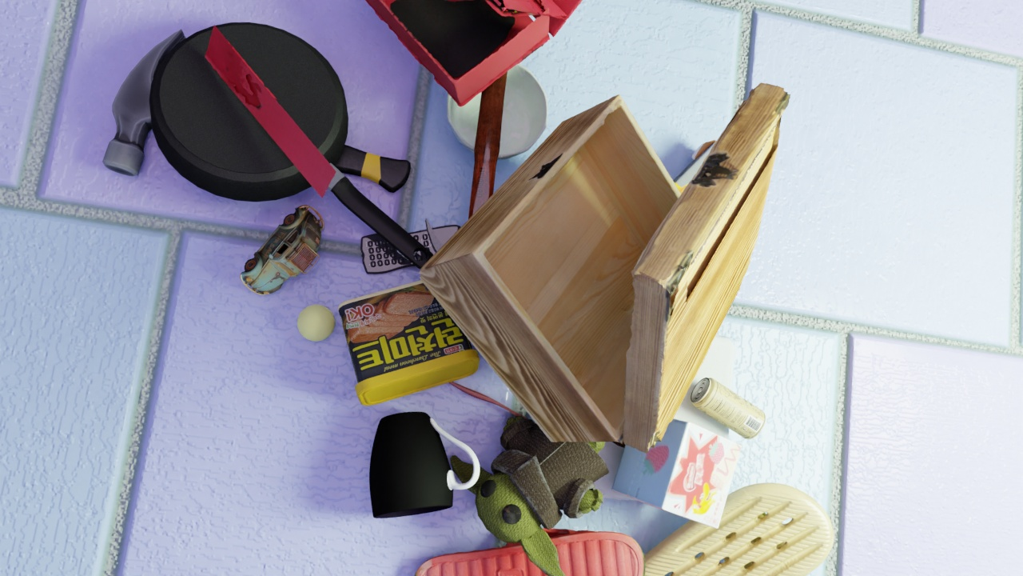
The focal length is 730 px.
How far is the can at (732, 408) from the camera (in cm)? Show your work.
Edges: (693, 386), (761, 429)
True size across the view: about 9.2 cm
Apparent size = sqrt((761 - 693)^2 + (429 - 386)^2) = 80 px
Distance from the camera = focal length * true size / apparent size = 730 * 9.2 / 80 = 83.9 cm
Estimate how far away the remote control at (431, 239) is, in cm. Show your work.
Edges: (360, 246), (459, 228)
True size across the view: about 11.6 cm
Apparent size = sqrt((459 - 360)^2 + (246 - 228)^2) = 101 px
Distance from the camera = focal length * true size / apparent size = 730 * 11.6 / 101 = 83.8 cm
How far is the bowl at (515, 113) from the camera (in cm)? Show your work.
Edges: (456, 136), (545, 96)
True size across the view: about 11.4 cm
Apparent size = sqrt((545 - 456)^2 + (136 - 96)^2) = 98 px
Distance from the camera = focal length * true size / apparent size = 730 * 11.4 / 98 = 84.9 cm
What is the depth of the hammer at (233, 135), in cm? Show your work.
Edges: (113, 116), (409, 162)
True size across the view: about 33.7 cm
Apparent size = sqrt((409 - 113)^2 + (162 - 116)^2) = 300 px
Distance from the camera = focal length * true size / apparent size = 730 * 33.7 / 300 = 82.0 cm
